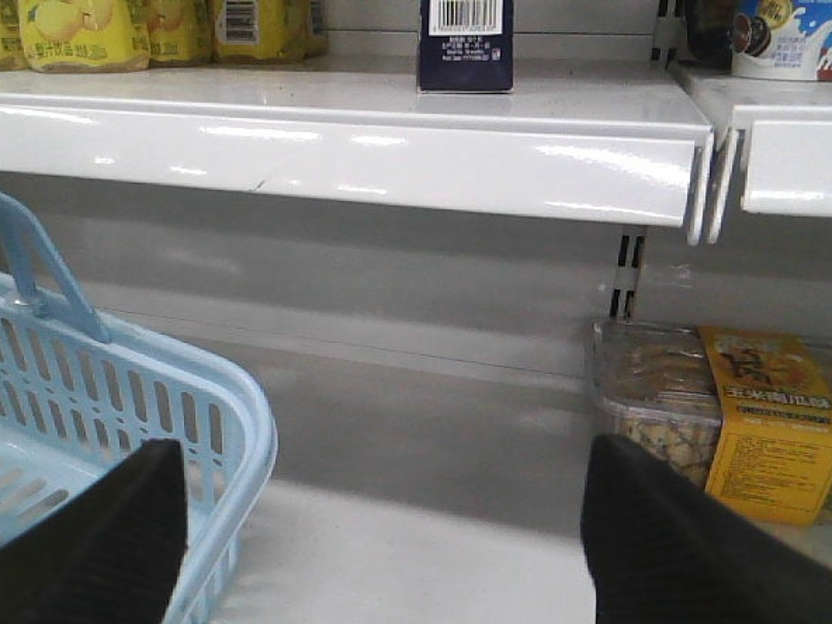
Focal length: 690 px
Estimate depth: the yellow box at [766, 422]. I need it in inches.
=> I'd say 18.0 inches.
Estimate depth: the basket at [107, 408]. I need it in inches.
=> I'd say 16.7 inches.
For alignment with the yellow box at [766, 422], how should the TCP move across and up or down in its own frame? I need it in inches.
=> It's 9.9 inches to the right and 6.1 inches down.
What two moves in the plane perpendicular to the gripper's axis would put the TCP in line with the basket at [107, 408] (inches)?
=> The alignment correction needed for the basket at [107, 408] in the gripper's frame is 6.6 inches to the left and 5.2 inches down.
